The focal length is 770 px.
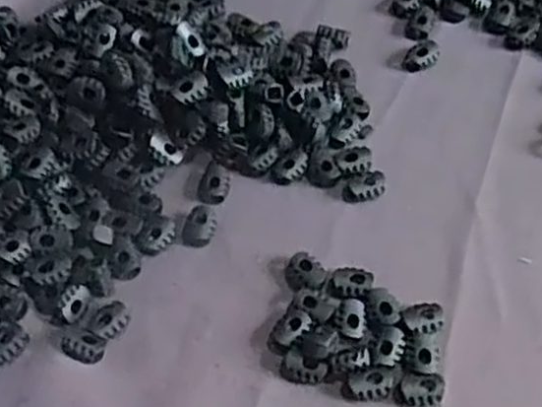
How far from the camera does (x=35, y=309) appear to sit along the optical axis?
0.397 metres

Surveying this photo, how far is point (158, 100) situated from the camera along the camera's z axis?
1.460ft

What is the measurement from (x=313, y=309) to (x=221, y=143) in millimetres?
115

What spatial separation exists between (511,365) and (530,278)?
53mm

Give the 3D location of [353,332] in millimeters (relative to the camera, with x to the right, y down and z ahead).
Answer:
(42, 65, 386)

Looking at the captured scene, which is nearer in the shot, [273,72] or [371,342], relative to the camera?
[371,342]

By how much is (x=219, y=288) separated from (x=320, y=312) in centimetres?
5.8

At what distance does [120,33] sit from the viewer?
485 millimetres

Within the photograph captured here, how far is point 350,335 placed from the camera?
0.385 metres

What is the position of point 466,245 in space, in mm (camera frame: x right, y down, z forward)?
(108, 23, 421)

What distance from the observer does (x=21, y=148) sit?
433 mm

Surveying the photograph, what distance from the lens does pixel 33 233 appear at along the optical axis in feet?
1.355

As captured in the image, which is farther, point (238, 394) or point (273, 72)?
point (273, 72)

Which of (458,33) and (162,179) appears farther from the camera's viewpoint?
(458,33)

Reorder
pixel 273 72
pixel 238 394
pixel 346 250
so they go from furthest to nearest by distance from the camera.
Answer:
pixel 273 72
pixel 346 250
pixel 238 394

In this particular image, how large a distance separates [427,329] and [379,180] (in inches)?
3.81

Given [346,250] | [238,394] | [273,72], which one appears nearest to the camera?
[238,394]

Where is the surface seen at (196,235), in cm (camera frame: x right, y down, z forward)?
(-4.1, 1.8, 42.8)

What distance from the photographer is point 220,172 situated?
1.462ft

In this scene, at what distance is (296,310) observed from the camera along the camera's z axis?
395 millimetres

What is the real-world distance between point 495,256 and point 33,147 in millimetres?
262

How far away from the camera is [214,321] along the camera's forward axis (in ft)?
1.319

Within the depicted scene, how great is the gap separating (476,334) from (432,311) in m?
0.025
